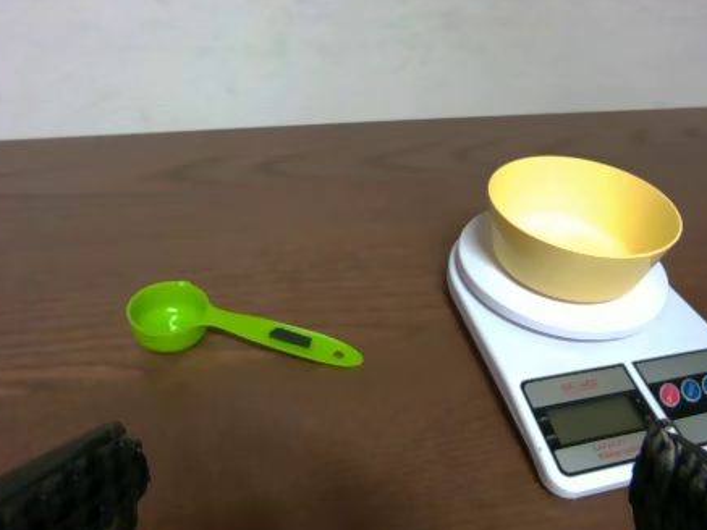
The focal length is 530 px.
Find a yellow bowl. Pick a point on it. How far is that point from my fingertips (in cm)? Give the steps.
Where the fingertips would meet: at (388, 460), depth ≈ 9.5 cm
Yellow bowl: at (586, 228), depth ≈ 38.0 cm
Forward = object depth − fingertip depth = 38.0 − 9.5 = 28.5 cm
Right of the fingertips ≈ 14.0 cm
Down from the fingertips ≈ -6.7 cm
Distance = √(forward² + right² + down²) = √(28.5² + 14.0² + (-6.7)²) = 32.5 cm
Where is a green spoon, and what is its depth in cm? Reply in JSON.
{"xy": [172, 314], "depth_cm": 32.7}
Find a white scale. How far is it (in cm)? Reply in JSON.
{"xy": [601, 365], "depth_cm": 30.3}
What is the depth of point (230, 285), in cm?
37.1
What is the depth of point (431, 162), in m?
0.547
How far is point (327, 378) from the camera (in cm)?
31.0
